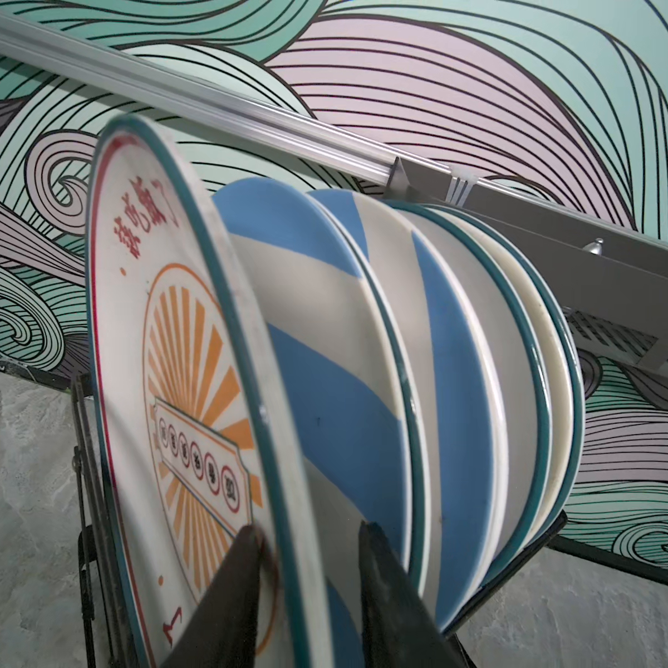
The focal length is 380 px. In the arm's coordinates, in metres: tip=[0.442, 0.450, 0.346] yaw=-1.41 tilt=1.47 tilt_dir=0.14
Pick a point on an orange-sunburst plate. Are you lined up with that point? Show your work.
Orange-sunburst plate: pixel (163, 347)
Spot straight below the gripper: below the picture
Offset right in the picture ≈ -0.056 m
Offset up in the picture ≈ 0.073 m
Picture right, in the arm's axes = (cos(yaw), sin(yaw)) = (cos(-1.41), sin(-1.41)) = (0.160, -0.987)
Picture up, in the arm's axes = (-sin(yaw), cos(yaw)) = (0.987, 0.160)
Move = offset right × picture right + offset up × picture up = -0.056 × (0.160, -0.987) + 0.073 × (0.987, 0.160) = (0.063, 0.067) m
Goal = tip + move = (0.442, 0.450) + (0.063, 0.067) = (0.505, 0.517) m
Length of the move = √(0.063² + 0.067²) = 0.092 m
Lined up (within 0.02 m)? 0.092 ≥ 0.02, so no
